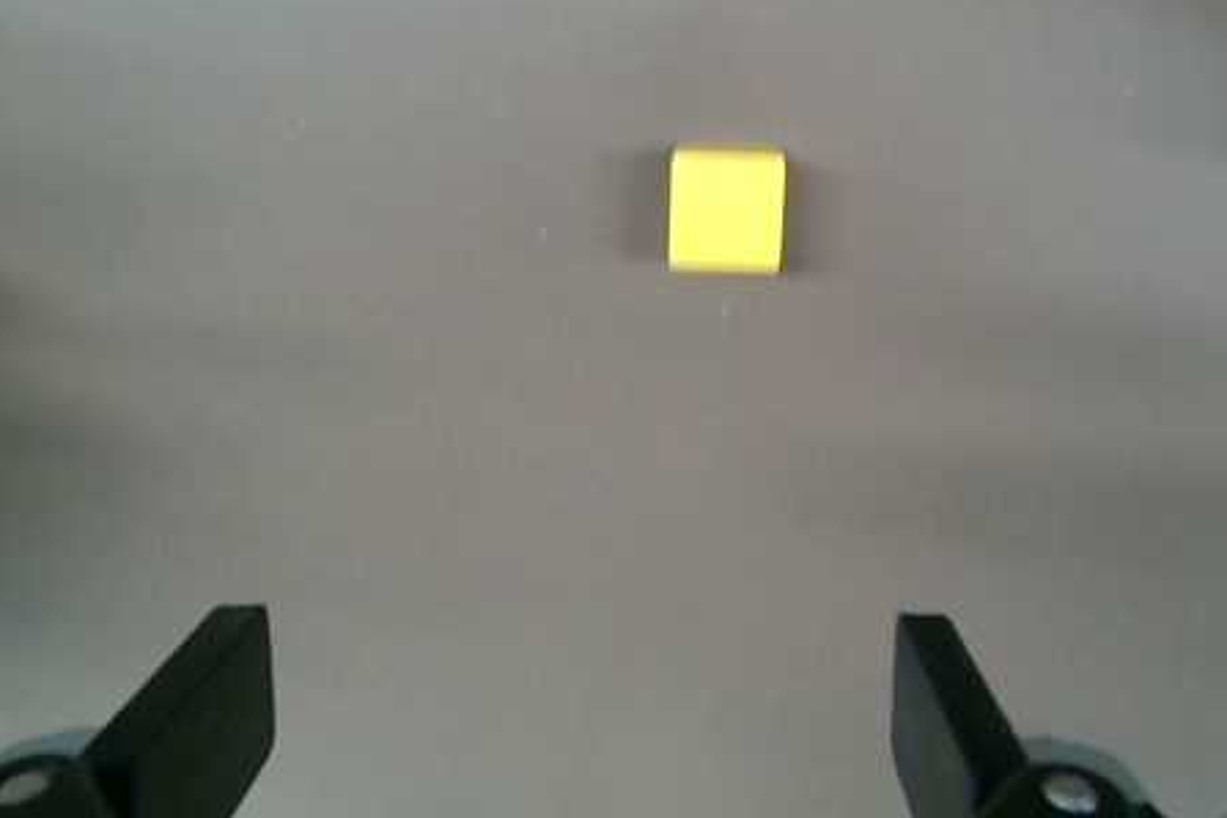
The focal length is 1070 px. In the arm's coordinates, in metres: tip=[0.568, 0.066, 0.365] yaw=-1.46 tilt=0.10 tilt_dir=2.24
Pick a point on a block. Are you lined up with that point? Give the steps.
Block: at (728, 209)
Going straight down, the gripper lands at: (690, 268)
Gap right in the picture ≈ 0.017 m
Gap up in the picture ≈ 0.026 m
Picture right, in the arm's axes = (cos(yaw), sin(yaw)) = (cos(-1.46), sin(-1.46)) = (0.111, -0.994)
Picture up, in the arm's axes = (-sin(yaw), cos(yaw)) = (0.994, 0.111)
Move = gap right × picture right + gap up × picture up = 0.017 × (0.111, -0.994) + 0.026 × (0.994, 0.111) = (0.028, -0.014) m
Target = tip + move = (0.568, 0.066) + (0.028, -0.014) = (0.596, 0.052) m
Distance to move = √(0.028² + (-0.014)²) = 0.031 m
Lined up (within 0.02 m)? 0.031 ≥ 0.02, so no
